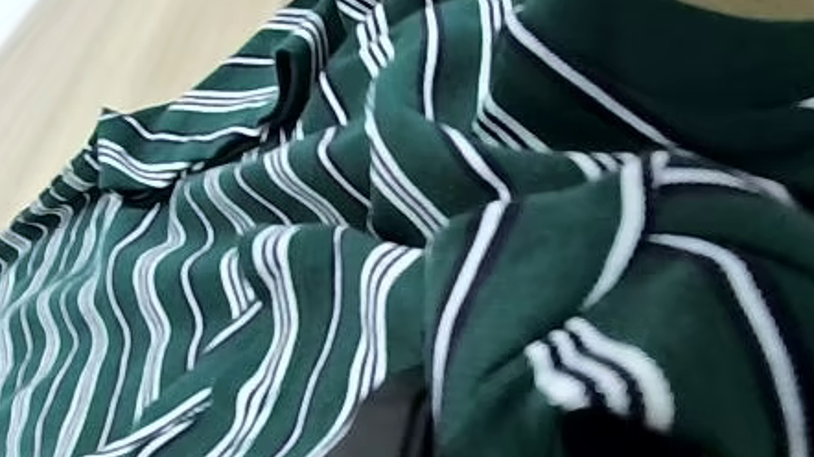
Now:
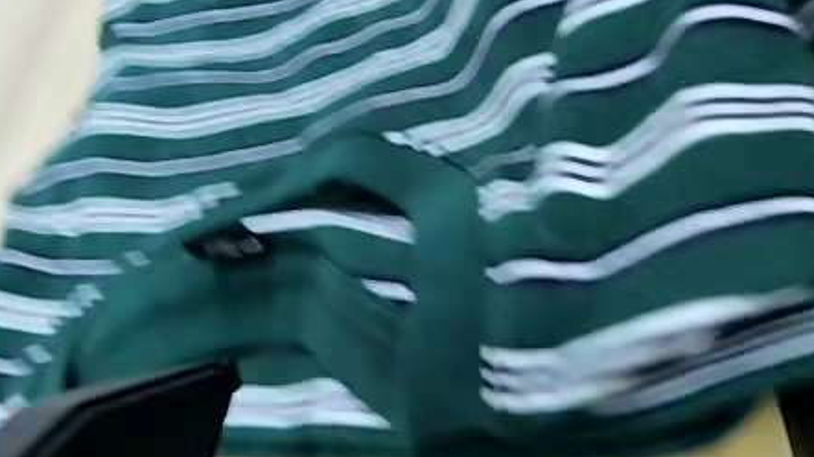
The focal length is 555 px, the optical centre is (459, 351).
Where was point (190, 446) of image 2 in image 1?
on the gripper
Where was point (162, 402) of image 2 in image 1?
on the gripper
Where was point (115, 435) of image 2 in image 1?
on the gripper
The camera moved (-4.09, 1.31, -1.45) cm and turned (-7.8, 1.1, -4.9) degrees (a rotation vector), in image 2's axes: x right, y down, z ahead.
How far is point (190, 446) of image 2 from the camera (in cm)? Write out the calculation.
Match in image 1: it moves with the camera, so can't triangulate
Estimated depth ~ 8.1 cm
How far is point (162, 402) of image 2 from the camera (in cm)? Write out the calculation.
Match in image 1: it moves with the camera, so can't triangulate
Estimated depth ~ 7.4 cm
